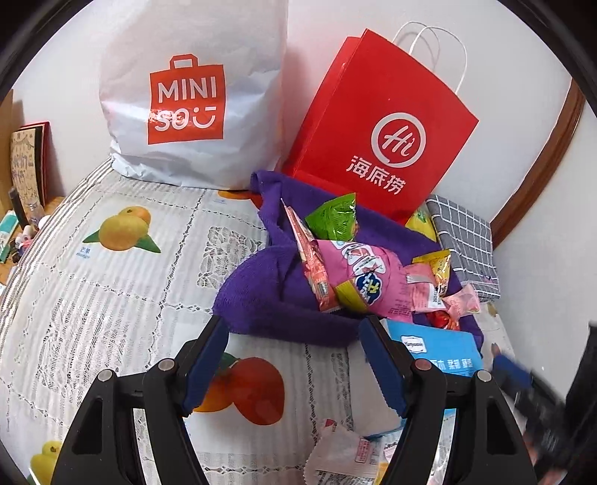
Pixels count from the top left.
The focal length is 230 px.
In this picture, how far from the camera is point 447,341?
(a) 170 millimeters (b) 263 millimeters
(a) 170 millimeters
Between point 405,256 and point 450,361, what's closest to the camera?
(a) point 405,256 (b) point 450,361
(b) point 450,361
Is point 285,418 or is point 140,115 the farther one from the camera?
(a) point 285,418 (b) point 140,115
(b) point 140,115
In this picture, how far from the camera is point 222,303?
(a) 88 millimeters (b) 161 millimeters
(b) 161 millimeters
